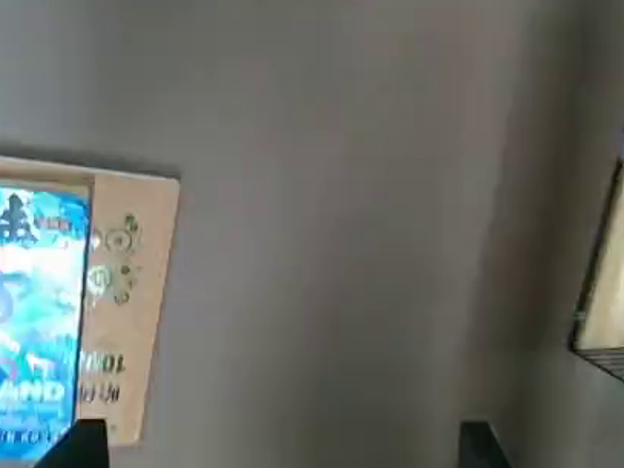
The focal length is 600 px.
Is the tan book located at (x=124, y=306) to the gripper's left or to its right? Left.
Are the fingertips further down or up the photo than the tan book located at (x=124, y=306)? In the photo, the fingertips appear further down.
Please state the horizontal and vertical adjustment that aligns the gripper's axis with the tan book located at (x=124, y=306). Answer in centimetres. It's 15.2cm left and 4.5cm down.
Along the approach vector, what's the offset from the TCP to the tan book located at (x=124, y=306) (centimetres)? Still 31.4cm.
